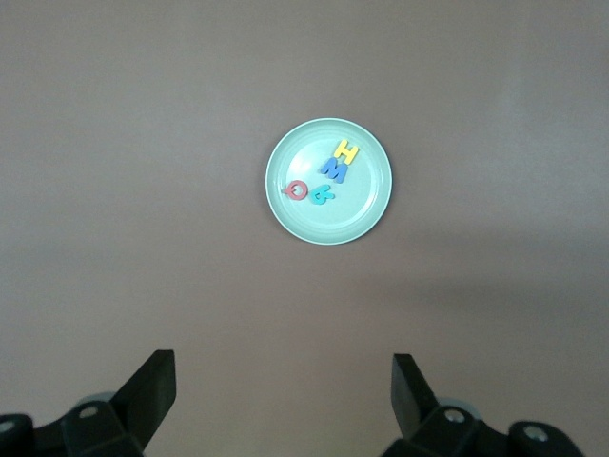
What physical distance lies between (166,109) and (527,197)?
0.61 metres

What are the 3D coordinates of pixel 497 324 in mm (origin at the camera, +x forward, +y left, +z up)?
(622, -322, -155)

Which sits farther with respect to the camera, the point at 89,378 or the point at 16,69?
the point at 89,378

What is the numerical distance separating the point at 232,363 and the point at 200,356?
0.06 meters

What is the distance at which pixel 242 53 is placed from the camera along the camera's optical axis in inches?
23.31

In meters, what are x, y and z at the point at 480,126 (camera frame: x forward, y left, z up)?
(0.581, -0.273, 0.169)

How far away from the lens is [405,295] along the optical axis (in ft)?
2.05

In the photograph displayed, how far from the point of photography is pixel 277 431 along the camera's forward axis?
2.221 ft

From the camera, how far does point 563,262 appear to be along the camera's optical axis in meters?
0.60

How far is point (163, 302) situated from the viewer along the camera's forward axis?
2.161 ft

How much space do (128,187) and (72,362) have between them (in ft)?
1.16

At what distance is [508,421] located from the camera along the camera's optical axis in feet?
2.11

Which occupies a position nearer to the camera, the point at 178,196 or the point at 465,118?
the point at 465,118

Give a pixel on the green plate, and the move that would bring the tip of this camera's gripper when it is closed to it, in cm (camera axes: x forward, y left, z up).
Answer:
(362,214), offset (43.9, -9.9, 9.1)

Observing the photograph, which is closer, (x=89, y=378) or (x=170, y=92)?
(x=170, y=92)

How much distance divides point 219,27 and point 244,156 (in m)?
0.21

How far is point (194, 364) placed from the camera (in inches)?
26.41

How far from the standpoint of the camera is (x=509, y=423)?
2.106 feet
